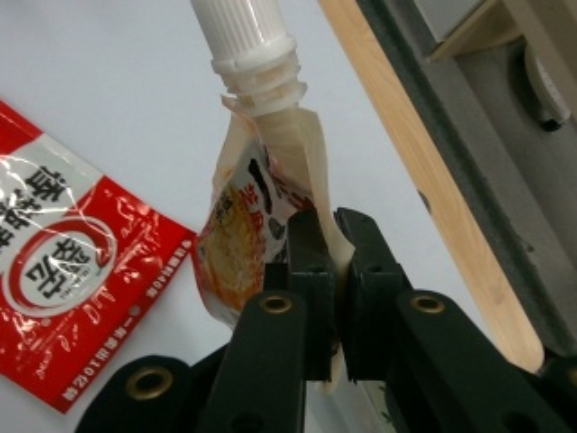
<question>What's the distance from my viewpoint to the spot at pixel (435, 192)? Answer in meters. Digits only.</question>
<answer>0.507</answer>
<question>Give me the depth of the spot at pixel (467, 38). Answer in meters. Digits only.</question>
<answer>1.490</answer>
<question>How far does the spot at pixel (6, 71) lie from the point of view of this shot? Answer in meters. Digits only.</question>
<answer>0.336</answer>
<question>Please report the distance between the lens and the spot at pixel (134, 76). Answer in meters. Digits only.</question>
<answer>0.379</answer>
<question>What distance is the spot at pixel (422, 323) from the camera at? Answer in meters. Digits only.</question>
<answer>0.066</answer>
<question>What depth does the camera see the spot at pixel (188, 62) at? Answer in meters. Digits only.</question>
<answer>0.407</answer>
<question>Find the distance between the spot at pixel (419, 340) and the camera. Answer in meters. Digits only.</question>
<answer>0.062</answer>
